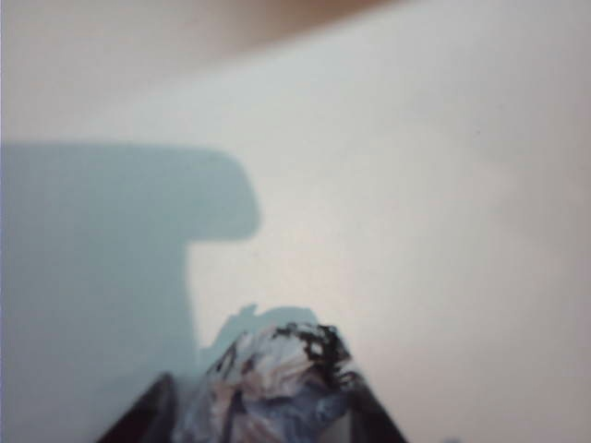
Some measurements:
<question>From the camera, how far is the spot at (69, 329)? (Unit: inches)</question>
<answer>Roughly 4.2 in.</answer>
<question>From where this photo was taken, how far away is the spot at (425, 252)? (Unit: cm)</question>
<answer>The spot at (425, 252) sits about 12.7 cm away.</answer>
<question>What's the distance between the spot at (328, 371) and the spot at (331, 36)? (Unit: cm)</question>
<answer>About 9.6 cm apart.</answer>
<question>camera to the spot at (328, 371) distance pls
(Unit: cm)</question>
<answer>Estimated at 10.6 cm.</answer>
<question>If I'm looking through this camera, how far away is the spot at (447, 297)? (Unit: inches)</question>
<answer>5.0 in, roughly.</answer>
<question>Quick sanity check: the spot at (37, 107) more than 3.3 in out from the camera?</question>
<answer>yes</answer>
